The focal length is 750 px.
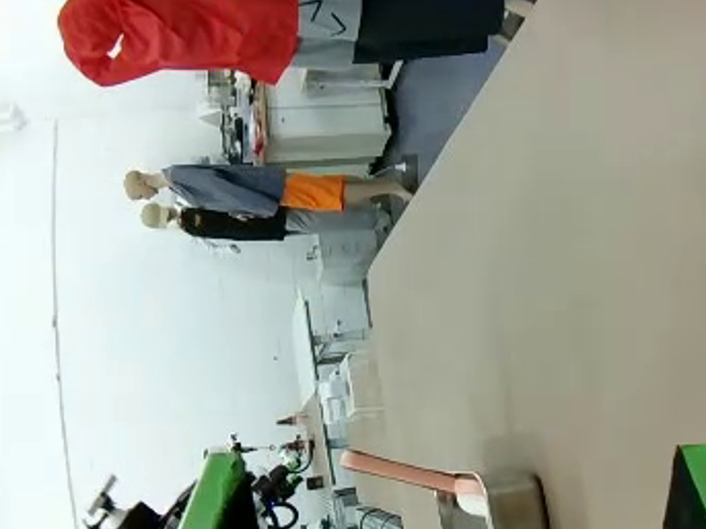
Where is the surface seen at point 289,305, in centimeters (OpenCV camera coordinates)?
(-49.4, 31.2, 572.4)

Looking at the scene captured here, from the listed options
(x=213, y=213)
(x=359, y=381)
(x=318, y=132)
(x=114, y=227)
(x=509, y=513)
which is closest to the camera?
(x=509, y=513)

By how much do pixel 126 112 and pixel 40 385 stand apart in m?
2.27

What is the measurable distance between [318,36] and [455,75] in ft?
3.51

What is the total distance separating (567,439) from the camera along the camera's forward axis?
0.57m

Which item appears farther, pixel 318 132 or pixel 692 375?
pixel 318 132

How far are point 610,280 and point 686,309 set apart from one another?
8.9 centimetres

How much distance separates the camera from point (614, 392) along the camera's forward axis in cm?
49.0

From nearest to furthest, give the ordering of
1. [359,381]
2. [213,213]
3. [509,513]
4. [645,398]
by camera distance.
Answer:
[645,398]
[509,513]
[359,381]
[213,213]

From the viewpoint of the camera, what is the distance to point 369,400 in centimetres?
224.7

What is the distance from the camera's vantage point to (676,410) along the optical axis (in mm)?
413

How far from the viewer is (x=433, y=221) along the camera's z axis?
0.89 meters

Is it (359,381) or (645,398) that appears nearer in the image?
(645,398)

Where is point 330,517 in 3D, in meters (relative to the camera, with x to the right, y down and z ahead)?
(-0.166, 1.511, 4.321)

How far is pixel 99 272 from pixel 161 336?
0.68 metres

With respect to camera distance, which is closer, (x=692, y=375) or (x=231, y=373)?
(x=692, y=375)

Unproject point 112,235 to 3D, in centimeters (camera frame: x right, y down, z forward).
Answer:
(-185.5, -22.1, 554.9)

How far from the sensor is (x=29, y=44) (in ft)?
16.06

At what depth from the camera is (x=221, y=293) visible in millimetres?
5624

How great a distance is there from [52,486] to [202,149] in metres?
2.85

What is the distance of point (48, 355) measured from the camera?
5171mm

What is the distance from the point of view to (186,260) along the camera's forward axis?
5632mm

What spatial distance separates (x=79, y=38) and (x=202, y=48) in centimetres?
46.9
